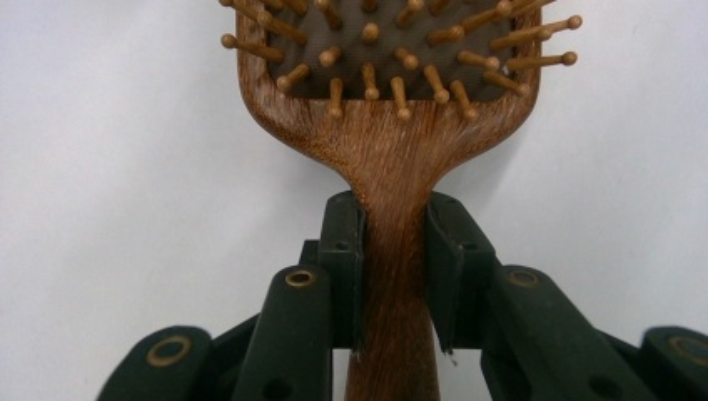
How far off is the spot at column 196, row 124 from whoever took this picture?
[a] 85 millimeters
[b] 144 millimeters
[b] 144 millimeters
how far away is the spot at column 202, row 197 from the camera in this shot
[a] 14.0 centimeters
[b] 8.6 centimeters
[a] 14.0 centimeters
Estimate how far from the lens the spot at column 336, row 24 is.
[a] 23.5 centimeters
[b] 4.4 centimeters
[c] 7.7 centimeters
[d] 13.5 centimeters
[c] 7.7 centimeters
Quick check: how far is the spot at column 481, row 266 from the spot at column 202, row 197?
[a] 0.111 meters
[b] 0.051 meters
[a] 0.111 meters
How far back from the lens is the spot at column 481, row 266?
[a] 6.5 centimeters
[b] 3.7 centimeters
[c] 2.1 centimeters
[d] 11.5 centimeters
[a] 6.5 centimeters
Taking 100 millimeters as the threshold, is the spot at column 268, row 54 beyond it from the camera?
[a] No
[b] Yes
[a] No
